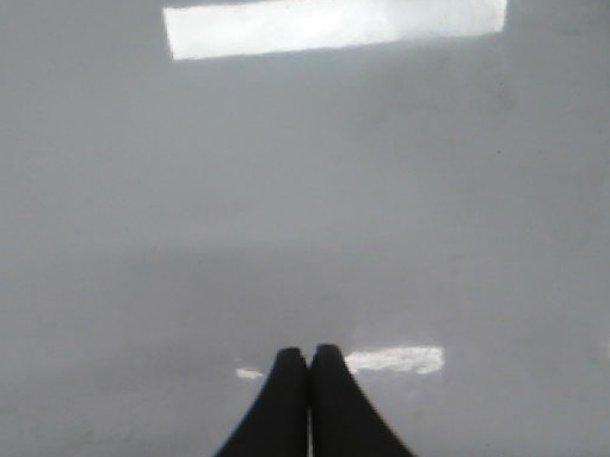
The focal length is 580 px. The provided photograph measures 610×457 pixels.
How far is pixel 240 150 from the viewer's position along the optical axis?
19.5 cm

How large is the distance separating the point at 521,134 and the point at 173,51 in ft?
0.396

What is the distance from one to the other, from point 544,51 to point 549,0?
19mm

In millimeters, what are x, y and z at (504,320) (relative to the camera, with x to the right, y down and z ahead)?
(63, 29, 185)

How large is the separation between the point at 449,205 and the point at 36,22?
0.154m

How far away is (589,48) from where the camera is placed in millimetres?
201

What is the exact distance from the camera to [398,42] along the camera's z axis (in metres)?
0.201

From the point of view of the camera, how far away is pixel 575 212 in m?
0.191

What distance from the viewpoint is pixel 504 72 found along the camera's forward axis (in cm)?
20.0

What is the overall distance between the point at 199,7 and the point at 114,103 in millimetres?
44

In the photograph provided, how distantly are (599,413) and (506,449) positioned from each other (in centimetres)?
3.1

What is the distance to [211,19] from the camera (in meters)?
0.203

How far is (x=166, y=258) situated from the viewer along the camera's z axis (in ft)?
0.622

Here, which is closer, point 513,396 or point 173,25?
point 513,396

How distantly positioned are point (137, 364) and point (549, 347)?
129 mm

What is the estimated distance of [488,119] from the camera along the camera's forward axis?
0.197 metres

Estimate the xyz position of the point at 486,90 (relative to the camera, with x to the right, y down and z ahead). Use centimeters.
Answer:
(6.1, -4.7, 19.9)

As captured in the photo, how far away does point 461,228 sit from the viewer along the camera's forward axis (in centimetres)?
19.1

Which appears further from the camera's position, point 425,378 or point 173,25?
point 173,25

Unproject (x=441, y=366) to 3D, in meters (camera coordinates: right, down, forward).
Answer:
(0.043, 0.043, 0.183)
